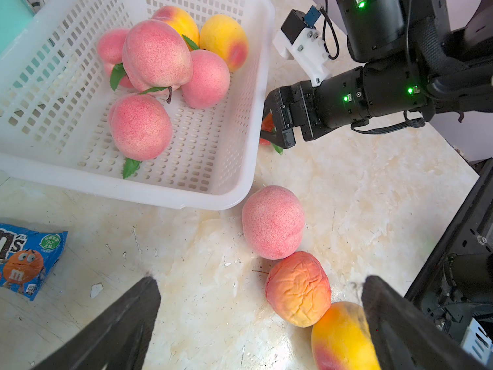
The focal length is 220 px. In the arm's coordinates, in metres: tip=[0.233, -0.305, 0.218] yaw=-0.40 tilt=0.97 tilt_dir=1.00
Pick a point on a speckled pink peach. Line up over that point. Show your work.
Speckled pink peach: pixel (274, 219)
Going straight down, the gripper lands at: (217, 289)
Error right in the picture ≈ 0.049 m
Error up in the picture ≈ 0.065 m
Picture right, in the arm's axes = (cos(yaw), sin(yaw)) = (cos(-0.40), sin(-0.40)) = (0.921, -0.389)
Picture up, in the arm's axes = (-sin(yaw), cos(yaw)) = (0.389, 0.921)
Move = error right × picture right + error up × picture up = 0.049 × (0.921, -0.389) + 0.065 × (0.389, 0.921) = (0.070, 0.041) m
Goal = tip + move = (0.233, -0.305) + (0.070, 0.041) = (0.303, -0.264) m
Length of the move = √(0.070² + 0.041²) = 0.081 m
Lined up before moving (within 0.02 m)? 0.081 ≥ 0.02, so no
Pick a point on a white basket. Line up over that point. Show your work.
White basket: pixel (27, 126)
Going straight down, the gripper lands at: (217, 289)
Error right in the picture ≈ -0.214 m
Error up in the picture ≈ 0.140 m
Picture right, in the arm's axes = (cos(yaw), sin(yaw)) = (cos(-0.40), sin(-0.40)) = (0.921, -0.389)
Picture up, in the arm's axes = (-sin(yaw), cos(yaw)) = (0.389, 0.921)
Move = error right × picture right + error up × picture up = -0.214 × (0.921, -0.389) + 0.140 × (0.389, 0.921) = (-0.143, 0.212) m
Goal = tip + move = (0.233, -0.305) + (-0.143, 0.212) = (0.090, -0.093) m
Length of the move = √((-0.143)² + 0.212²) = 0.256 m
Lined up before moving (within 0.02 m)? 0.256 ≥ 0.02, so no
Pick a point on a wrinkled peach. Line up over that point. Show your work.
Wrinkled peach: pixel (298, 291)
Going straight down, the gripper lands at: (217, 289)
Error right in the picture ≈ 0.080 m
Error up in the picture ≈ -0.002 m
Picture right, in the arm's axes = (cos(yaw), sin(yaw)) = (cos(-0.40), sin(-0.40)) = (0.921, -0.389)
Picture up, in the arm's axes = (-sin(yaw), cos(yaw)) = (0.389, 0.921)
Move = error right × picture right + error up × picture up = 0.080 × (0.921, -0.389) + (-0.002) × (0.389, 0.921) = (0.073, -0.033) m
Goal = tip + move = (0.233, -0.305) + (0.073, -0.033) = (0.306, -0.338) m
Length of the move = √(0.073² + (-0.033)²) = 0.080 m
Lined up before moving (within 0.02 m)? 0.080 ≥ 0.02, so no
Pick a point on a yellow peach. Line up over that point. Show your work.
Yellow peach: pixel (223, 37)
Going straight down, the gripper lands at: (217, 289)
Error right in the picture ≈ -0.025 m (measured in the arm's xy plane; from this camera angle, the point appears right of the landing spot)
Error up in the picture ≈ 0.322 m
Picture right, in the arm's axes = (cos(yaw), sin(yaw)) = (cos(-0.40), sin(-0.40)) = (0.921, -0.389)
Picture up, in the arm's axes = (-sin(yaw), cos(yaw)) = (0.389, 0.921)
Move = error right × picture right + error up × picture up = -0.025 × (0.921, -0.389) + 0.322 × (0.389, 0.921) = (0.102, 0.306) m
Goal = tip + move = (0.233, -0.305) + (0.102, 0.306) = (0.335, 0.001) m
Length of the move = √(0.102² + 0.306²) = 0.323 m
Lined up before moving (within 0.02 m)? 0.323 ≥ 0.02, so no
